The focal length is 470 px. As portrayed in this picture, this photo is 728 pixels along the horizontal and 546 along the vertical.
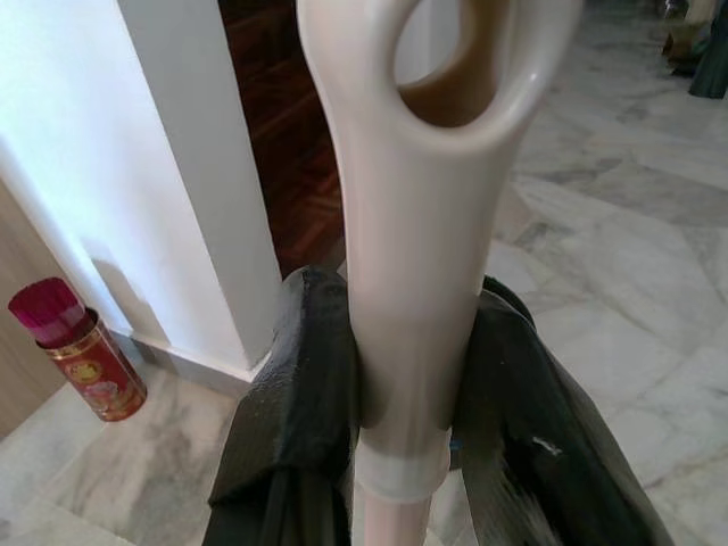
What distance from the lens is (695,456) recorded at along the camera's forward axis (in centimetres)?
80.8

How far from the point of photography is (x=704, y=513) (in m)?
0.754

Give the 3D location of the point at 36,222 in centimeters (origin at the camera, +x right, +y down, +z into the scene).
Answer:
(-61.1, -8.6, 85.1)

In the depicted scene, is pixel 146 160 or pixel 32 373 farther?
pixel 32 373

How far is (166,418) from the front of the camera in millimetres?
920

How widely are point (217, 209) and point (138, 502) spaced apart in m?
0.551

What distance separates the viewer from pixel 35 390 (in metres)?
0.941

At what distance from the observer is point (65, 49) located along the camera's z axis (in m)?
0.520

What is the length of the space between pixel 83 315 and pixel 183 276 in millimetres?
229

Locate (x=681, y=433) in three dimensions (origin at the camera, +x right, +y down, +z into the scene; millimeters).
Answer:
(572, 300, 832)

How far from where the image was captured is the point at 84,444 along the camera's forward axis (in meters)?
0.888

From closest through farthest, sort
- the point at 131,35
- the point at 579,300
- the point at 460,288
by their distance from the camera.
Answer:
the point at 460,288 → the point at 131,35 → the point at 579,300

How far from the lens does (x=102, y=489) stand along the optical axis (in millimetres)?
826

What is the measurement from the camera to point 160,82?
515 millimetres

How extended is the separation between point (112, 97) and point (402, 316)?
1.959 ft

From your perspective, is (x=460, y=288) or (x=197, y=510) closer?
(x=460, y=288)

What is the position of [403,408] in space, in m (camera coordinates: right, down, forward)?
(0.006, 0.024, 0.080)

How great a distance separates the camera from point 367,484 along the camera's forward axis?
10.2cm

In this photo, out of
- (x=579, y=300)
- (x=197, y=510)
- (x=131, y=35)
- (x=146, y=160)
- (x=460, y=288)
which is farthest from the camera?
(x=579, y=300)

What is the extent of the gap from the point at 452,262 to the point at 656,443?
967 millimetres

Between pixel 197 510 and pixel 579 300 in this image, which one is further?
pixel 579 300

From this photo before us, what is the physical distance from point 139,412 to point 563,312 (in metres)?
0.939

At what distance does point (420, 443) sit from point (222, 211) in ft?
2.087
